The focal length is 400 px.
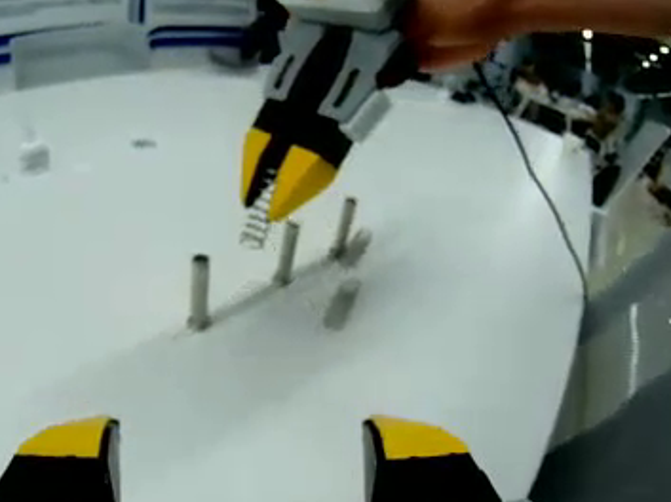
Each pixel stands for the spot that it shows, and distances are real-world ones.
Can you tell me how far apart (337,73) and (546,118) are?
5860 millimetres

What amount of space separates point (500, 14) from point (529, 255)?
33.6 centimetres

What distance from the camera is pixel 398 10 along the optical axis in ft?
0.655

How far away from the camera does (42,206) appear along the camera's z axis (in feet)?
1.114

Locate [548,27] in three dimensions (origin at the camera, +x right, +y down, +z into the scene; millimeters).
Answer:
(168, -155, 234)

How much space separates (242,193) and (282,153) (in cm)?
3.5

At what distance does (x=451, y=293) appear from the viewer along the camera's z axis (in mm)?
376

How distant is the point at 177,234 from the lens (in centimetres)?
35.5

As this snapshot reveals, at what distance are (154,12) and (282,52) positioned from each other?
2311 millimetres

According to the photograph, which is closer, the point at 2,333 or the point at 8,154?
the point at 2,333

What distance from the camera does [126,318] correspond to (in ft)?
0.840

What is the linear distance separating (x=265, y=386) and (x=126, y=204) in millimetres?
260

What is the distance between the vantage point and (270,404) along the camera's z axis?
0.232 m

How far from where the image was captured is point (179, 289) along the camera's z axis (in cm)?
29.6

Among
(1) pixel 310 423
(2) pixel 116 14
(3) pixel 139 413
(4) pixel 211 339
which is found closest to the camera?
(3) pixel 139 413

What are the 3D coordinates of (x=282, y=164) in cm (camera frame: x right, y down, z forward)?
(-3.2, -5.3, 24.2)

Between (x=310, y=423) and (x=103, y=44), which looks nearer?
(x=310, y=423)

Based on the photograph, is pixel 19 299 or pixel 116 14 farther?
pixel 116 14

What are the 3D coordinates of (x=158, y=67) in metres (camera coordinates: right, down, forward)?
(-1.037, -1.140, 2.119)

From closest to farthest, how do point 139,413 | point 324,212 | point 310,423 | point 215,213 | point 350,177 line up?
point 139,413, point 310,423, point 215,213, point 324,212, point 350,177

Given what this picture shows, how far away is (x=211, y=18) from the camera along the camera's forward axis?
2231 millimetres

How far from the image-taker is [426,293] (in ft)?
1.204

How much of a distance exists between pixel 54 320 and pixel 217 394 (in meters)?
0.132
